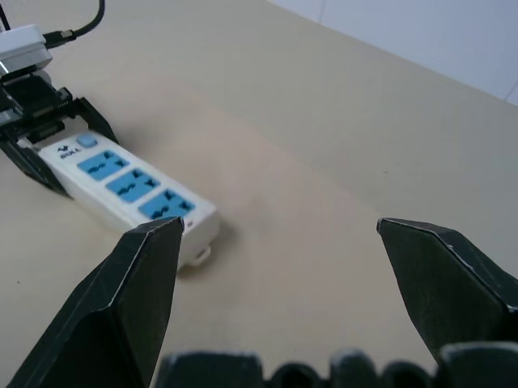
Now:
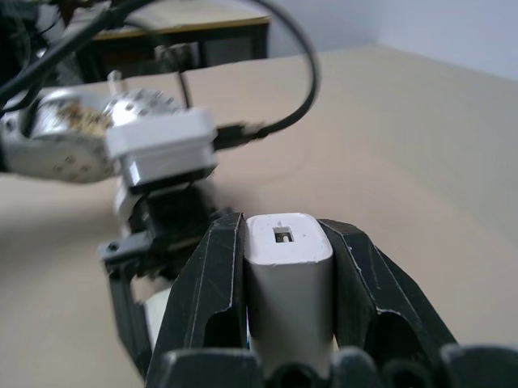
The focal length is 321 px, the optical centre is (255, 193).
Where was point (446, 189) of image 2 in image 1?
[225, 95]
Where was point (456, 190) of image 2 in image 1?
[231, 95]
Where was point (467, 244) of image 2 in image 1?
[229, 123]
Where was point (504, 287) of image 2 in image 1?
[242, 141]
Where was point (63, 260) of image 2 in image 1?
out of view
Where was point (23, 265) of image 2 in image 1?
out of view
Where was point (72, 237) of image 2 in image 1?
out of view
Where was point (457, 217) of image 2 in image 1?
[227, 110]
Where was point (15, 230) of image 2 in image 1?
out of view
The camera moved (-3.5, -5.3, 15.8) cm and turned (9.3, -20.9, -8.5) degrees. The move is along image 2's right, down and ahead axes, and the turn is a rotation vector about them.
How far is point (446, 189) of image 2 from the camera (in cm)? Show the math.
In image 1: (225, 95)
Lens distortion: small
Without the rotation = (225, 95) rotated by (-9.3, 20.9, 8.5) degrees = (354, 153)
Shift in x = 354 - 446 = -92 px
Pixels from centre = 354 - 255 = 99 px
Depth = (focal length * move right - pixels from centre * move ahead) / shift = (321 * (-3.5) - 99 * 15.8) / (-92) = (-1123.5 - 1564.2) / (-92) = -2687.7 / (-92) = 29.2 cm
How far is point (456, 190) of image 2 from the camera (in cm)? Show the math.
In image 1: (231, 95)
Lens distortion: small
Without the rotation = (231, 95) rotated by (-9.3, 20.9, 8.5) degrees = (361, 153)
Shift in x = 361 - 456 = -95 px
Pixels from centre = 361 - 255 = 106 px
Depth = (focal length * move right - pixels from centre * move ahead) / shift = (321 * (-3.5) - 106 * 15.8) / (-95) = (-1123.5 - 1674.8) / (-95) = -2798.3 / (-95) = 29.5 cm
